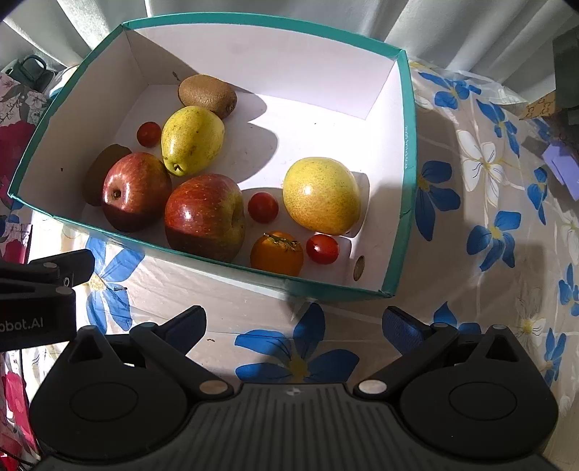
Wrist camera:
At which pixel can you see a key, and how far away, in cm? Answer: This image doesn't seem to have a key in it.
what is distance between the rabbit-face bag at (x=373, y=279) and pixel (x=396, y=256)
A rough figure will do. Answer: I don't see the rabbit-face bag anywhere in the frame.
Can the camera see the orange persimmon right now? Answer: yes
